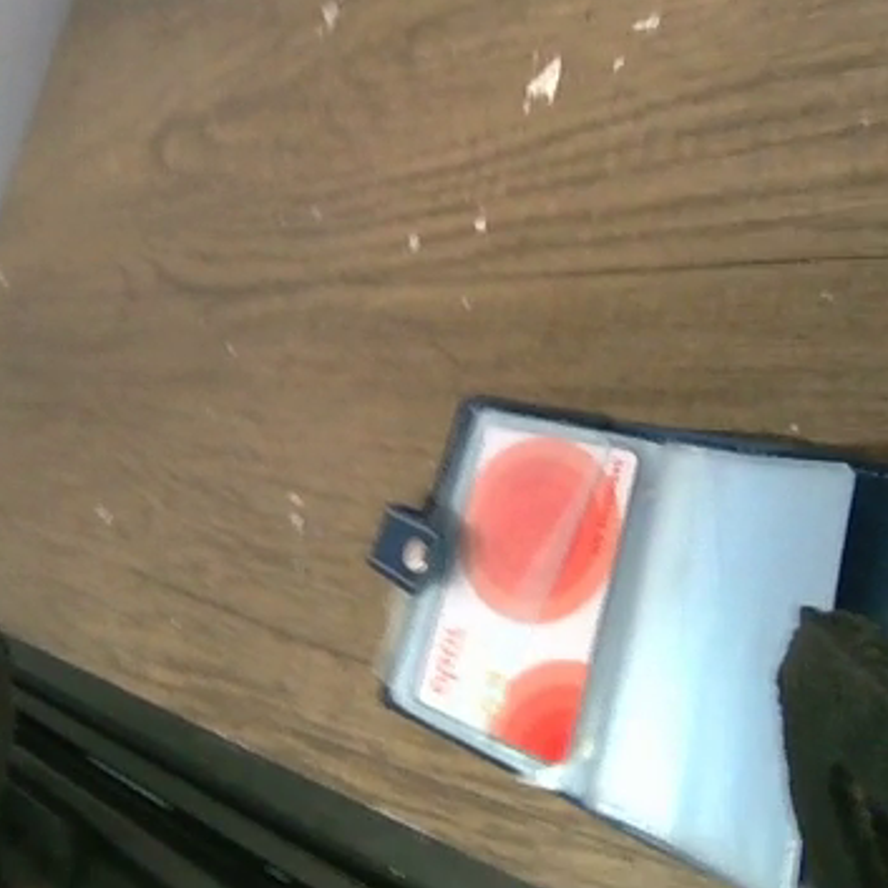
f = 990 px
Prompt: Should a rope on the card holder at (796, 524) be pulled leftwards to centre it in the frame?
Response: yes

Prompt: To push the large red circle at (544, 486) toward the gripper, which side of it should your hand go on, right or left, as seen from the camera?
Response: right

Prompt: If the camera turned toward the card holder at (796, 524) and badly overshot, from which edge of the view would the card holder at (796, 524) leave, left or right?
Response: left

